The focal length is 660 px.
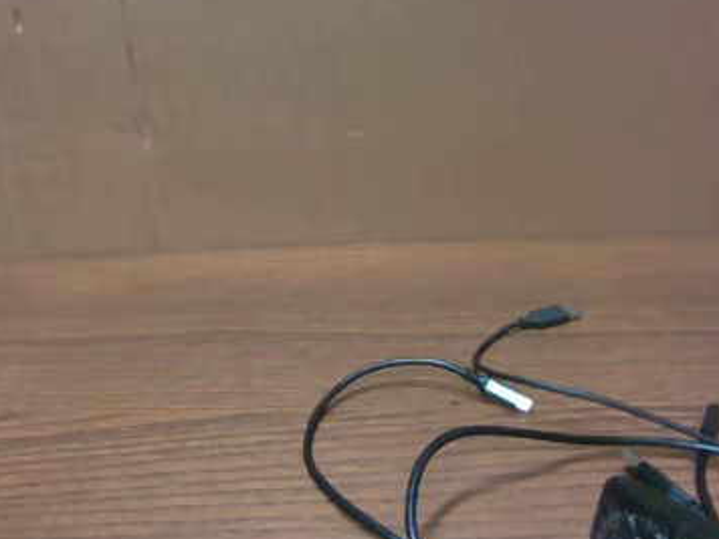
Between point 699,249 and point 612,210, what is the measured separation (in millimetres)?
79

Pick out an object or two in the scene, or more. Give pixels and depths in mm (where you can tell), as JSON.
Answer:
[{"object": "brown cardboard wall", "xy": [283, 71], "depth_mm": 580}, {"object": "cables", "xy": [437, 443]}]

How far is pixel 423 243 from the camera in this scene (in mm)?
650

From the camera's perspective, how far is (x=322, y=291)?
55.9 centimetres

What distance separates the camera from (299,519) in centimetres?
33.3

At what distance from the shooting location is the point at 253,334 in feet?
1.632

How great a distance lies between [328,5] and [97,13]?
202mm

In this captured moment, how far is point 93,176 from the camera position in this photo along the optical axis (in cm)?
61.0

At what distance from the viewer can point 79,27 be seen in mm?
553

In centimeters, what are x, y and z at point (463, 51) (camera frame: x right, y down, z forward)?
(8.8, -18.9, 58.0)

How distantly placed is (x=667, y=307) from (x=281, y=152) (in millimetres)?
345

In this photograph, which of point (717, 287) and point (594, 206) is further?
point (594, 206)

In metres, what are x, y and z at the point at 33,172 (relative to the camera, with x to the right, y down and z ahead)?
(-0.318, -0.095, 0.605)

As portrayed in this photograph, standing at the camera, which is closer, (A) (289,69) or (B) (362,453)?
(B) (362,453)

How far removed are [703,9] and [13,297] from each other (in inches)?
25.27

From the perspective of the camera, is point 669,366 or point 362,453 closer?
point 362,453

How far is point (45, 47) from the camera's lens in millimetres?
558

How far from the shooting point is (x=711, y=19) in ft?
1.901
